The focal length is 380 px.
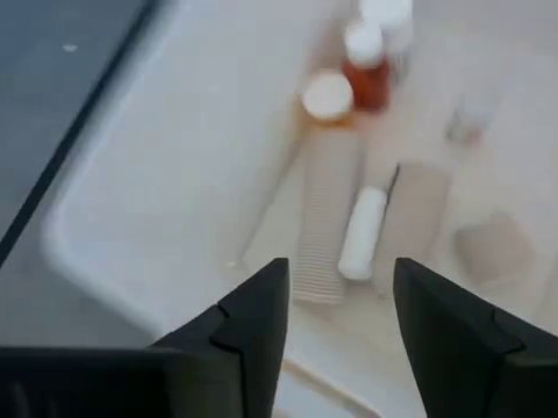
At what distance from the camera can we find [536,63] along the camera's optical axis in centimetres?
36.7

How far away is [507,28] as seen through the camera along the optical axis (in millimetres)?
381

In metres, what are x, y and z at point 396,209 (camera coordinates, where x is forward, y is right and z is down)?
(0.327, 0.104, 0.001)

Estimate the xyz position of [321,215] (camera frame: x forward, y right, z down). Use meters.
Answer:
(0.346, 0.039, 0.006)

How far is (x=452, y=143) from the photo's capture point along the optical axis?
36.7 centimetres

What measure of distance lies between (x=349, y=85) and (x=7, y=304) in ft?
5.424

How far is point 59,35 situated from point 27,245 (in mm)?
986

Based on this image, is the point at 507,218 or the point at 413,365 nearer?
the point at 413,365

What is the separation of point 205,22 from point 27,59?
6.590 feet

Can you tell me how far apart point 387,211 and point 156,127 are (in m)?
0.207

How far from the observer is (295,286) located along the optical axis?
34.7 centimetres

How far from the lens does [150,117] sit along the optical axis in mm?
221

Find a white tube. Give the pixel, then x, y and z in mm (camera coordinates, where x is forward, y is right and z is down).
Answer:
(363,233), at (325, 74, 22)

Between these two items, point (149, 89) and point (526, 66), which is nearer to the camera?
point (149, 89)

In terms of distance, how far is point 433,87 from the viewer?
1.271ft

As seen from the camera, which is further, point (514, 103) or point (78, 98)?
point (78, 98)

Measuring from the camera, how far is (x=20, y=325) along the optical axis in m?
1.434

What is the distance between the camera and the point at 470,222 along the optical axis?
0.344 meters
